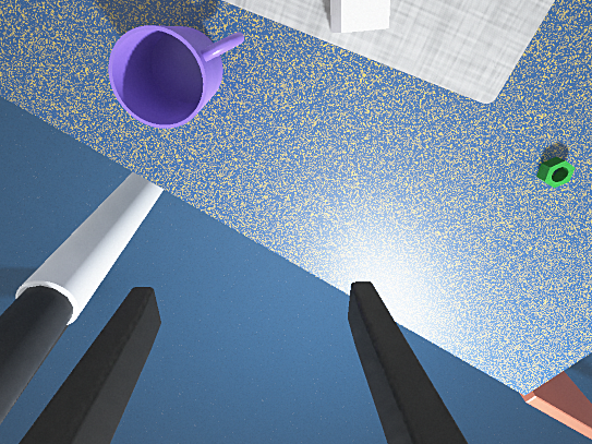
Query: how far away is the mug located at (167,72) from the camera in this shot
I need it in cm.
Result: 38.8
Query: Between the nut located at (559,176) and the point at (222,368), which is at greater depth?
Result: point at (222,368)
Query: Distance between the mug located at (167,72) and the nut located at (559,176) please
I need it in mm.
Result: 506
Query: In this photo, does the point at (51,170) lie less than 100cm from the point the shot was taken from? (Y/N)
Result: N.
